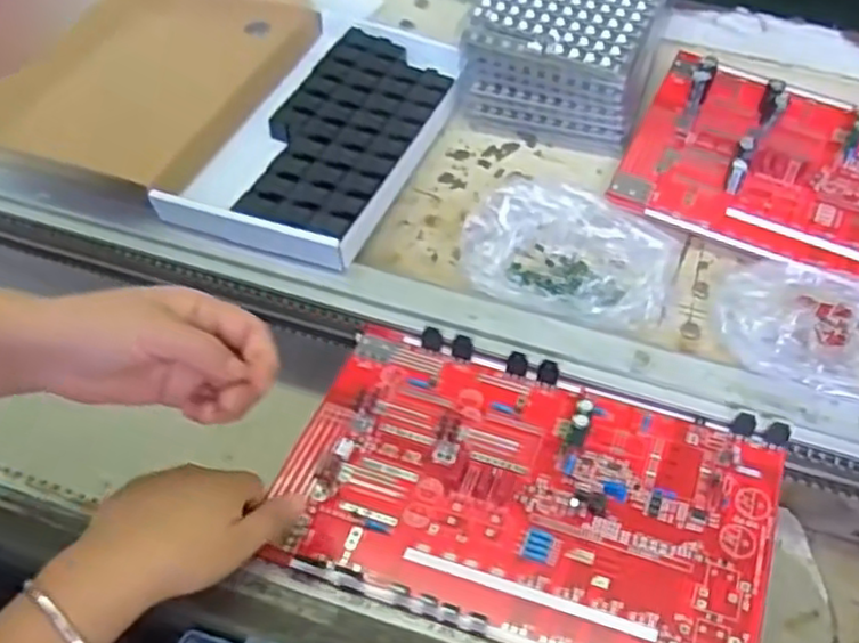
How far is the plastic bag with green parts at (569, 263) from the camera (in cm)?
61.7
